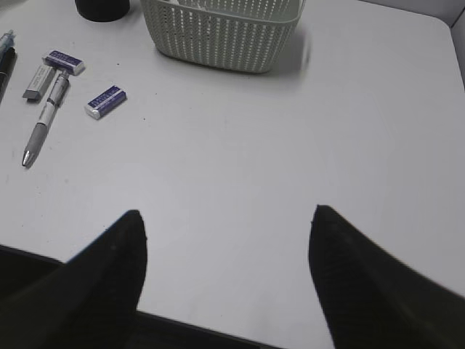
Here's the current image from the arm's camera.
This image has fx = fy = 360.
I want a half-size crop that includes the silver pen at x=62, y=83. Which half do I discard, left or right?

right

If the robot grabbed at the view's centre and missed the eraser at x=102, y=105, on which side of the eraser at x=102, y=105 did that attempt land, right or left?

right

